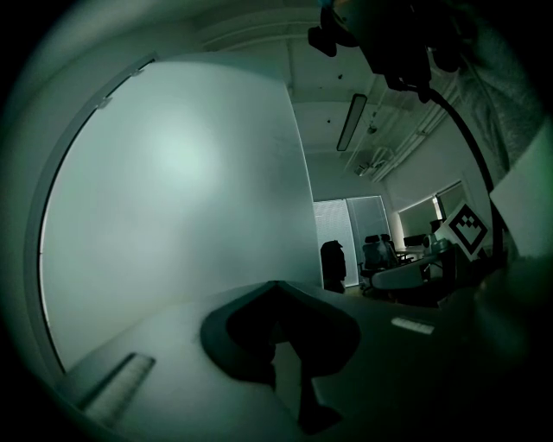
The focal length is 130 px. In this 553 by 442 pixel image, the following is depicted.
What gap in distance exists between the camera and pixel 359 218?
2.948 m

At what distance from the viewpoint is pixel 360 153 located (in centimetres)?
315.0

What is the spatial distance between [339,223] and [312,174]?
1502 mm

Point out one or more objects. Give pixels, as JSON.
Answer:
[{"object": "door pane", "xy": [174, 208]}]

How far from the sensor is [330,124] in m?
2.533

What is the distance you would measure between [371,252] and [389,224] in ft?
3.986

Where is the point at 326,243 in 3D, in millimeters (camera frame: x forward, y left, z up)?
(1970, -793, -403)

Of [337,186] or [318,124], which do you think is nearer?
[318,124]

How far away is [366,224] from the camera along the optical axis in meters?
2.883

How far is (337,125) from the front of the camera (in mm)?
2541

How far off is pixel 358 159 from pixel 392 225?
2.086 meters

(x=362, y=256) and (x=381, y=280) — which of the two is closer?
(x=381, y=280)

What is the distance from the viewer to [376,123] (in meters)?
2.089

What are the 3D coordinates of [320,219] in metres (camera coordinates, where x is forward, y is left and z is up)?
(3.114, -1.082, -0.045)

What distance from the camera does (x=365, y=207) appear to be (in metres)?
2.997

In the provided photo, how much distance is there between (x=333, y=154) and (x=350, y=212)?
1850mm

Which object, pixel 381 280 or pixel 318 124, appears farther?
pixel 318 124

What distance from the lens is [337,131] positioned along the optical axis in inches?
106.72
